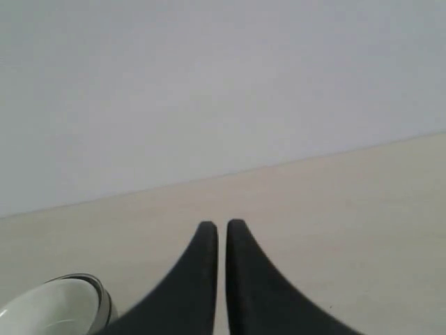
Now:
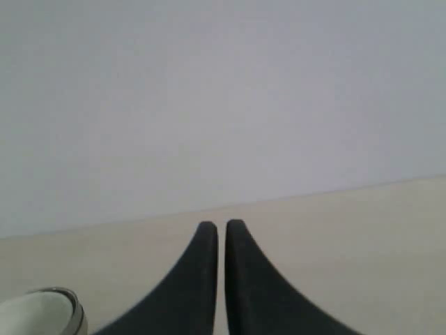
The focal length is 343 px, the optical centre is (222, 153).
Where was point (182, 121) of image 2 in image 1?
[202, 77]
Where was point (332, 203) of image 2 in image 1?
[379, 159]
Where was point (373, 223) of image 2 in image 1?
[434, 180]
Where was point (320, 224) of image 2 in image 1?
[368, 184]
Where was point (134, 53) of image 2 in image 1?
out of view
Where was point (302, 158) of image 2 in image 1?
[342, 110]
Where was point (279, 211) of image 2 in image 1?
[317, 172]
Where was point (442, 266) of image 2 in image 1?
out of view
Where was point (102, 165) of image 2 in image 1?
[118, 132]
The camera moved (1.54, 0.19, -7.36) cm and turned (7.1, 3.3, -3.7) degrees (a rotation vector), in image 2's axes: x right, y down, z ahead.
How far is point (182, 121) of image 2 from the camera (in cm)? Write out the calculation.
In image 1: (202, 77)
Lens distortion: small
Corrected for the turn = (202, 77) rotated by (-7.1, -3.3, 3.7) degrees = (186, 119)
Disparity in x = 186 − 182 = 4 px, too small to triangulate
Depth ≈ 68.2 cm
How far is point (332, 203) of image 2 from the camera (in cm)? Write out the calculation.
In image 1: (379, 159)
Lens distortion: small
Corrected for the turn = (379, 159) rotated by (-7.1, -3.3, 3.7) degrees = (355, 211)
Disparity in x = 355 − 332 = 23 px
Pixels from centre = 355 − 222 = 133 px
Depth = (focal length × move right − pixels from centre × move ahead) ÷ disparity = (343 × 1.54 − 133 × (-7.36)) ÷ 23 = (528.22 − (-978.88)) ÷ 23 = 1507.1 ÷ 23 = 65.5 cm
